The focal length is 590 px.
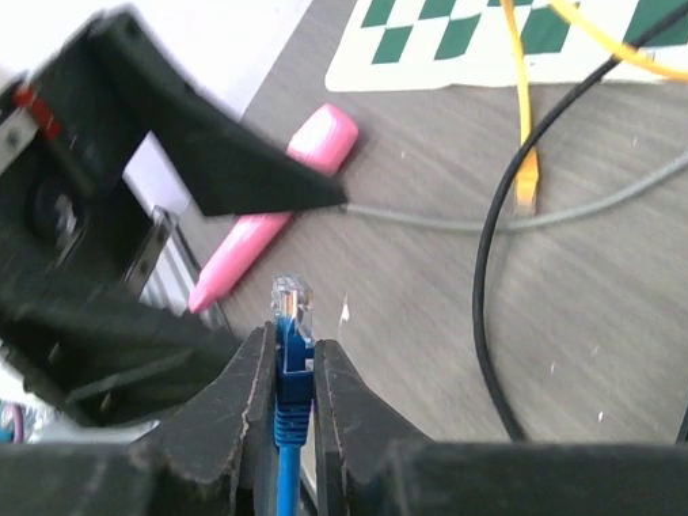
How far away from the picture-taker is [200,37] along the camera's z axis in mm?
646

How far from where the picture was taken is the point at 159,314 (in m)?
0.183

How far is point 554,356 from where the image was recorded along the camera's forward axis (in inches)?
12.38

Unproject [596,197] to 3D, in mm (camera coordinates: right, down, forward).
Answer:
(136, -32, 328)

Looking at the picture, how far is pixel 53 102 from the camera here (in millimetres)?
210

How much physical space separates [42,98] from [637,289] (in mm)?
278

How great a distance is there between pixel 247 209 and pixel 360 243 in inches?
7.52

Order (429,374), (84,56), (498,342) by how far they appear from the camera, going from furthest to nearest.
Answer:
(429,374) → (498,342) → (84,56)

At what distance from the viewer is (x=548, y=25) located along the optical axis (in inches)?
15.38

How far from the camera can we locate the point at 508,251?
1.169 feet

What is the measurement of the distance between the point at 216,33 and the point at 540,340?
1.662 ft

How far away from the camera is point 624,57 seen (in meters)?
0.267

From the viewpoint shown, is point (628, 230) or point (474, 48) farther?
point (474, 48)

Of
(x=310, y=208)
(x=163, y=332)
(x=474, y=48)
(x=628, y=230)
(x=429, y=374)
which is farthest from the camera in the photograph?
(x=474, y=48)

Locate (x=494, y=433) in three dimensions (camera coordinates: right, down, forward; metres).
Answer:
(0.082, 0.096, 0.322)

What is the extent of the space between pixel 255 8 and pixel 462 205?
40.1cm

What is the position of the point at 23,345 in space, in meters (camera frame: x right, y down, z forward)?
(-0.103, 0.028, 0.180)

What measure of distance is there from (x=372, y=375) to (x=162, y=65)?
0.245 meters

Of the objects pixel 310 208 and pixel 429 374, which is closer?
pixel 310 208

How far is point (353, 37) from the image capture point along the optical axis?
551 mm

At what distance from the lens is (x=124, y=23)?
0.227 m

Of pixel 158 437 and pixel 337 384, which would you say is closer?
pixel 158 437

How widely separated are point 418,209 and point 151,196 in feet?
1.319
